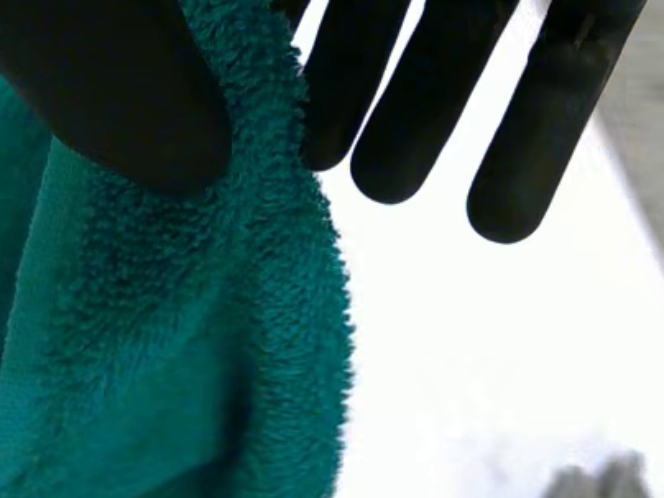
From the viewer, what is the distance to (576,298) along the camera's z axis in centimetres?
50.6

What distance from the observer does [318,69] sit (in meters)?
0.133

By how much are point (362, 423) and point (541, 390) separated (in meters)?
0.160

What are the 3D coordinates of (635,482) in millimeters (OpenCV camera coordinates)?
(191, 147, 420)

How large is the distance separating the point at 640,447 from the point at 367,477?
0.274 m

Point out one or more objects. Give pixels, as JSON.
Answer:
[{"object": "green towel", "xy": [130, 372]}]

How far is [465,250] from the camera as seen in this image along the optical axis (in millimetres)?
430

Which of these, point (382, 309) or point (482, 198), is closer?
point (482, 198)

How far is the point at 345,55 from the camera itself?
13.1cm

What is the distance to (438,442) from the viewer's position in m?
0.345

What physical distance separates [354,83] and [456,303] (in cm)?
28.6

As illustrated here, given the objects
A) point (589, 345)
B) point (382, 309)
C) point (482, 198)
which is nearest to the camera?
point (482, 198)

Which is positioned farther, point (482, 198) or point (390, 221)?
point (390, 221)

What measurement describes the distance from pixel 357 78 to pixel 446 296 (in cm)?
28.0

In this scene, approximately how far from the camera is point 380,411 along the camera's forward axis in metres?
0.328

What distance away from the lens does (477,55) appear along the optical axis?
0.128 metres

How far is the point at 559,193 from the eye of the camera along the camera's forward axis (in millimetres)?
556

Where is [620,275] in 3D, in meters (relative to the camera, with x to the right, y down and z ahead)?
(0.253, 0.023, 0.580)
